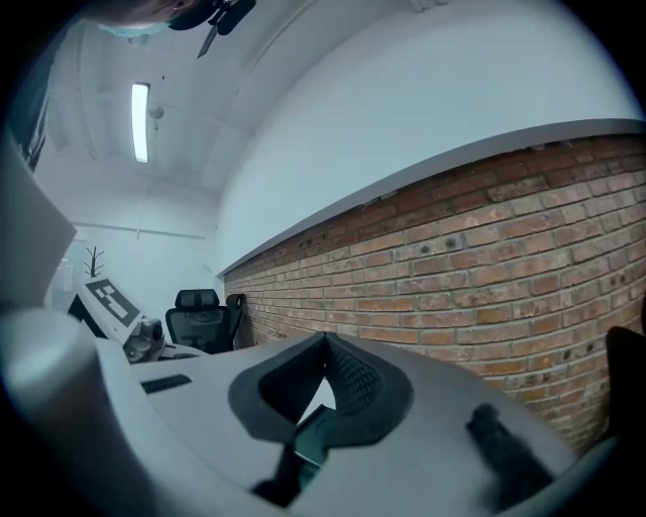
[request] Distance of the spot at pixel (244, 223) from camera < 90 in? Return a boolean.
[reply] True
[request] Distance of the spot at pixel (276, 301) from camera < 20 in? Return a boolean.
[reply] False
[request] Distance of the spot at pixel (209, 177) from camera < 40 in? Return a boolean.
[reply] False
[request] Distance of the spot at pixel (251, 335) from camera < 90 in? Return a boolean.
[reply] True
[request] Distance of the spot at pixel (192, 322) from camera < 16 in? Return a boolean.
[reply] False
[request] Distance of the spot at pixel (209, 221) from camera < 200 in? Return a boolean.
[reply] True
